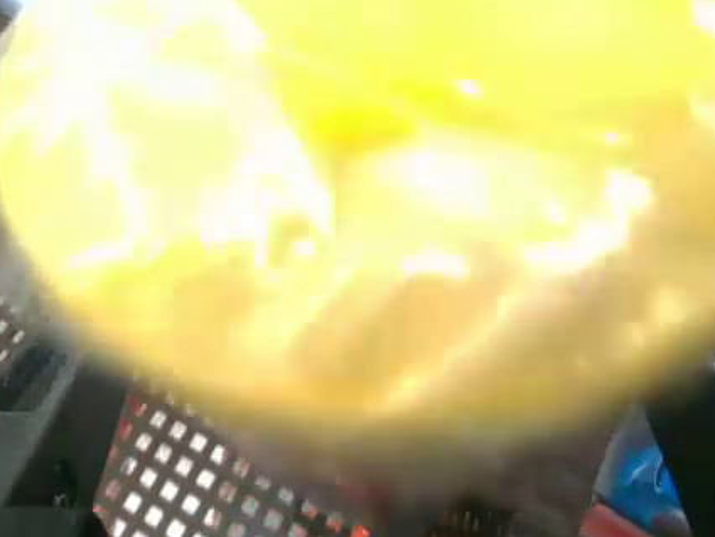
What's the camera's distance to point column 245, row 470, in millimeters?
Answer: around 241 mm
Which one is more in the foreground, point column 589, row 453 or point column 228, row 515?
Answer: point column 589, row 453
Can you measure point column 154, row 531 to point column 228, row 515, in millimeters?
Answer: around 32 mm
How far off is point column 245, row 470 from point column 700, row 477, in millimeters?
Answer: around 189 mm
From where this photo was taken, how far away is point column 267, row 536, in millimeters?
Answer: around 230 mm
is the camera less than 170 mm away from point column 154, row 531
Answer: no
Distance from point column 267, row 536 to point column 628, row 529, in millimeters?
Answer: around 404 mm
Judging by depth only, is point column 700, row 477 nearer to the viewer than point column 628, row 529?
Answer: yes
